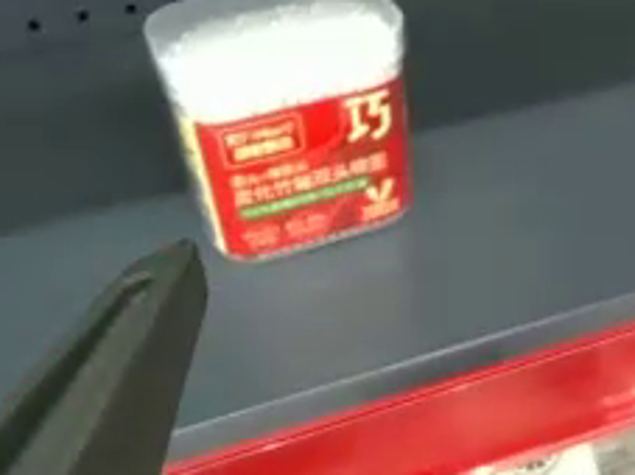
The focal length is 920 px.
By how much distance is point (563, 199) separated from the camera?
1.224 feet

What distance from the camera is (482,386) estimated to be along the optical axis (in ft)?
1.002

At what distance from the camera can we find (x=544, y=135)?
0.416 metres

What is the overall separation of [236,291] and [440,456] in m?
0.101

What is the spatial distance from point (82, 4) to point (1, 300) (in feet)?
0.721

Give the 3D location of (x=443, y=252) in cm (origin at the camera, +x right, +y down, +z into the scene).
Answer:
(5.0, 0.6, 35.8)

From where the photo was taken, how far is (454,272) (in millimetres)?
346

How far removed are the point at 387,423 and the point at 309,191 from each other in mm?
99

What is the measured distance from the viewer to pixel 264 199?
0.354 meters

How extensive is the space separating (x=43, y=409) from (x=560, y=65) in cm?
41.2

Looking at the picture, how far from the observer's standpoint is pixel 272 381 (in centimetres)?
31.6

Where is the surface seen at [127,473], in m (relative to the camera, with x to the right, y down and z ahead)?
(-0.020, 0.026, 0.106)

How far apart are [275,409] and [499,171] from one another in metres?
0.156

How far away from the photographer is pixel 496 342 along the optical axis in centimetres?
31.2

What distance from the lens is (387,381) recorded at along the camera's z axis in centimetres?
30.8

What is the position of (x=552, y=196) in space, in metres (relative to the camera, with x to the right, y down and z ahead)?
(0.099, -0.017, 0.376)

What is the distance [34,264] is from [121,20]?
0.668 ft

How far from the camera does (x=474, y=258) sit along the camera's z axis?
351 mm
